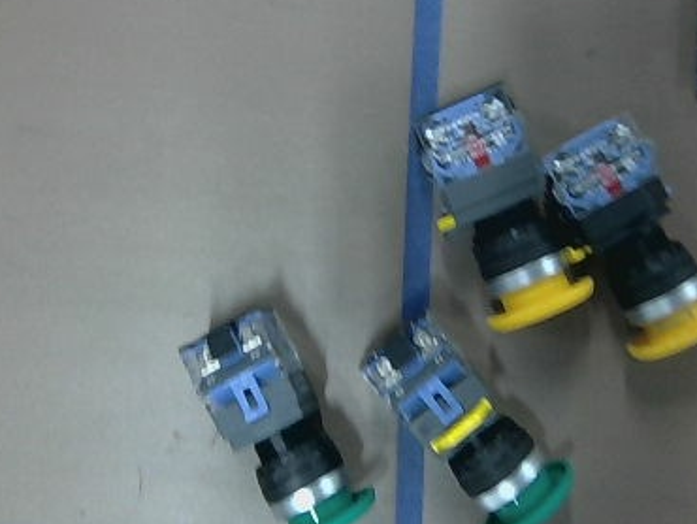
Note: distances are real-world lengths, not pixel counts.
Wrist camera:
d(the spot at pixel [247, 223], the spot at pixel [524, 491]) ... 136 millimeters
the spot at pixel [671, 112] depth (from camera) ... 311 millimeters
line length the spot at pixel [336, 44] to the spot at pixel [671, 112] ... 124 millimeters
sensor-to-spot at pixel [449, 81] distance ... 316 millimeters
